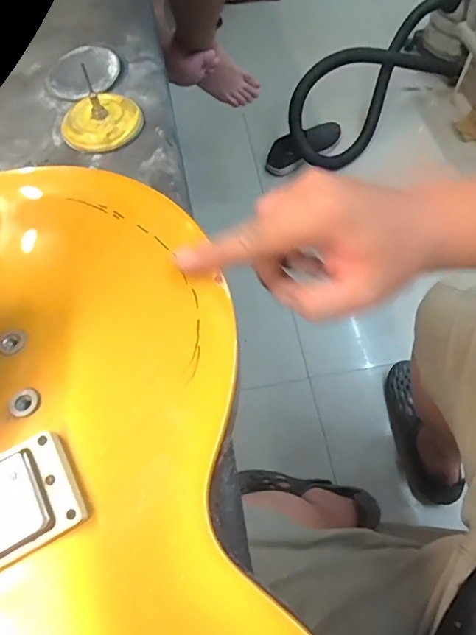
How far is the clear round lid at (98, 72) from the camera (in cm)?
43.5
